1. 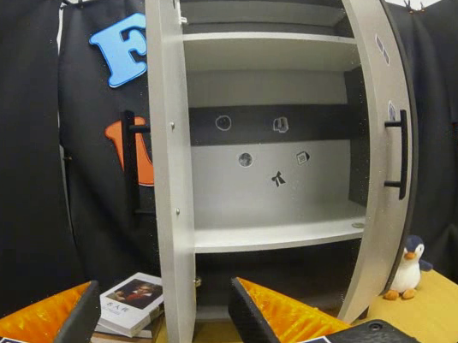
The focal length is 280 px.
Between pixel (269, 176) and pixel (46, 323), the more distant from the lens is pixel (269, 176).
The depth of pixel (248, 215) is 69 centimetres.
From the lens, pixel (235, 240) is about 51 centimetres away.
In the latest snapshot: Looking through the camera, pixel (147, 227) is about 98 centimetres away.
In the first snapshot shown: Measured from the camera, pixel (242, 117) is 72 centimetres away.
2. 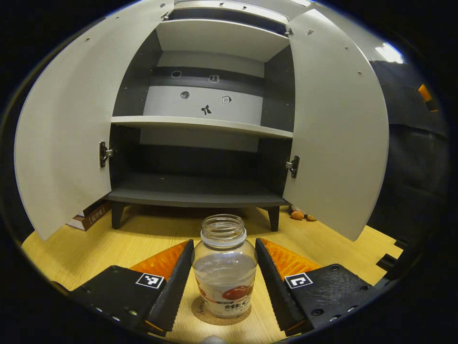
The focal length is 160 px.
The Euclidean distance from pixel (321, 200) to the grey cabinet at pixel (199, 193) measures 28 centimetres.
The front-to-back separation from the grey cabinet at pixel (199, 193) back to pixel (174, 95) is 11 centimetres.
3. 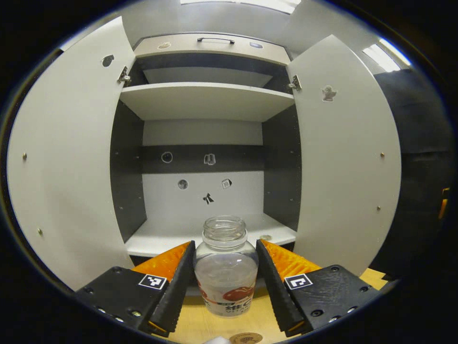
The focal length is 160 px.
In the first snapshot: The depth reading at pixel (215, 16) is 62 centimetres.
